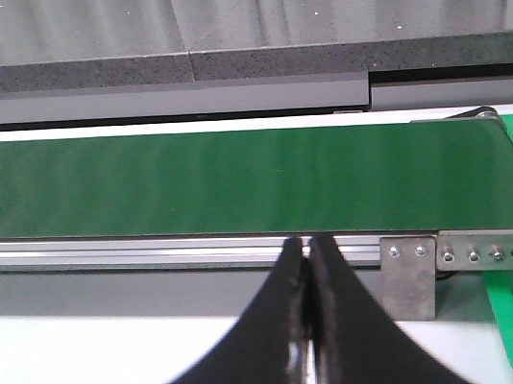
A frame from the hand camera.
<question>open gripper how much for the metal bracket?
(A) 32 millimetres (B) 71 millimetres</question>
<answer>(A)</answer>
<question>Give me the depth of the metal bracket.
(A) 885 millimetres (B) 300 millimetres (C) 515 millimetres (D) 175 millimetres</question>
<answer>(B)</answer>
